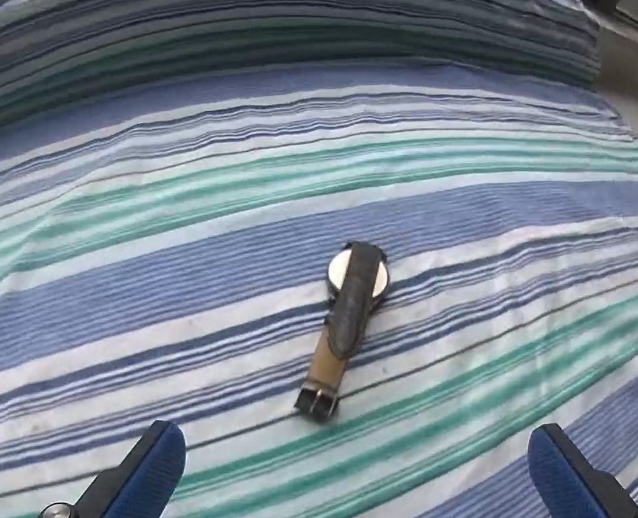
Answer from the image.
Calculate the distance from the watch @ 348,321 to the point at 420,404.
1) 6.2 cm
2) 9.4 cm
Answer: 1
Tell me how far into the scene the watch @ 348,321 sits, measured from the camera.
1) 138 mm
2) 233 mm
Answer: 2
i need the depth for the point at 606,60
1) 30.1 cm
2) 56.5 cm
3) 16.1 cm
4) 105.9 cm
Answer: 2
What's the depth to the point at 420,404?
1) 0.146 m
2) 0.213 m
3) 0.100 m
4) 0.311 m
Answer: 2
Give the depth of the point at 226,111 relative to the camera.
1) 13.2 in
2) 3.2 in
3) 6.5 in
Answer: 1
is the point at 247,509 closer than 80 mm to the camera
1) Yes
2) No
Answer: 2
